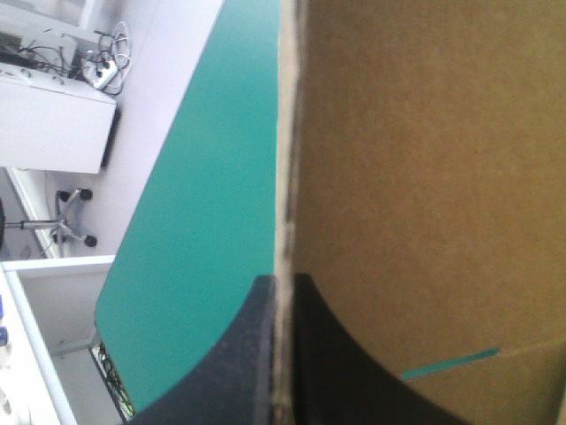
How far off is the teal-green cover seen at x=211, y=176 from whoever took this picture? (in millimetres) About 480 mm.
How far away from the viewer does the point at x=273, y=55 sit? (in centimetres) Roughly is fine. About 43 cm.
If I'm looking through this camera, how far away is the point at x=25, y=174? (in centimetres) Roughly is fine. About 298 cm.
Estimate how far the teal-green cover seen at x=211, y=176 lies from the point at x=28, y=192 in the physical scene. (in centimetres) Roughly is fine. About 299 cm.
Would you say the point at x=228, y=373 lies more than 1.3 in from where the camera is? Yep.
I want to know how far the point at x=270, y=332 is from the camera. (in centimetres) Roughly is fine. About 9 cm.
